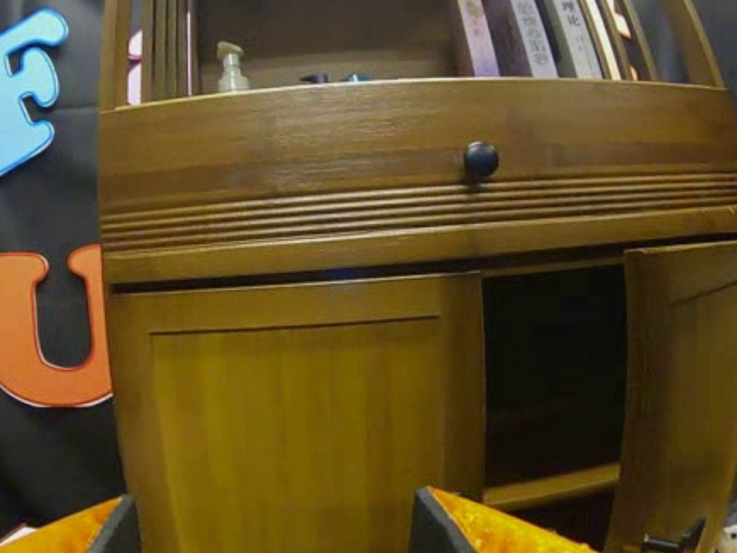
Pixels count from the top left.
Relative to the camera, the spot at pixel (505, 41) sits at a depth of 25.9 inches.
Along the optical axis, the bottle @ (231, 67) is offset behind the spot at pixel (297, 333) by 12.6 inches.
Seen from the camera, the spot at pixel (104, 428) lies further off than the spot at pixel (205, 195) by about 15.3 inches.
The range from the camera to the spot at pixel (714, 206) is 15.4 inches.
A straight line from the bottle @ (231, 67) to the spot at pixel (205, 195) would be 17.1 inches long.
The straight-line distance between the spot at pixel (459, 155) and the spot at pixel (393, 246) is 3.4 inches.
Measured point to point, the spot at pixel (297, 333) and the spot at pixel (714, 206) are 14.3 inches apart.
